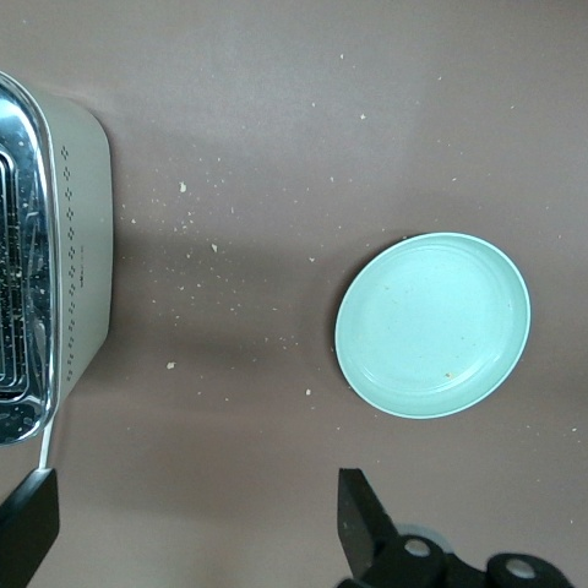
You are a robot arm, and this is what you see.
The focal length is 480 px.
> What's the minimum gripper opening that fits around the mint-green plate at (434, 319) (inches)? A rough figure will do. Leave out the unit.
8
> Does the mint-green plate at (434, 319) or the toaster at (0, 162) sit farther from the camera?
mint-green plate
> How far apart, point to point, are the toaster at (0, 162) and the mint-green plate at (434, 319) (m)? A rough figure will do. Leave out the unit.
0.42
